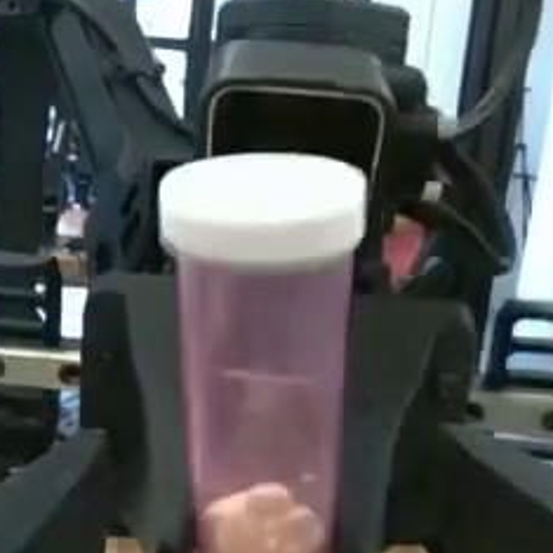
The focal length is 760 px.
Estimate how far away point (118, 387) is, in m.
0.178
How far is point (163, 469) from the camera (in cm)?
13.9
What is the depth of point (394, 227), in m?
0.208
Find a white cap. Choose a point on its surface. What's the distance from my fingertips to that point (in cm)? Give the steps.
Where the fingertips would meet: at (271, 463), depth ~ 11.0 cm
White cap: at (264, 212), depth ~ 9.3 cm
Ahead = object depth - fingertip depth = 9.3 - 11.0 = -1.7 cm
Right of the fingertips ~ -0.2 cm
Down from the fingertips ~ -3.3 cm
Total distance = sqrt(ahead**2 + right**2 + down**2) = sqrt((-1.7)**2 + (-0.2)**2 + (-3.3)**2) = 3.7 cm
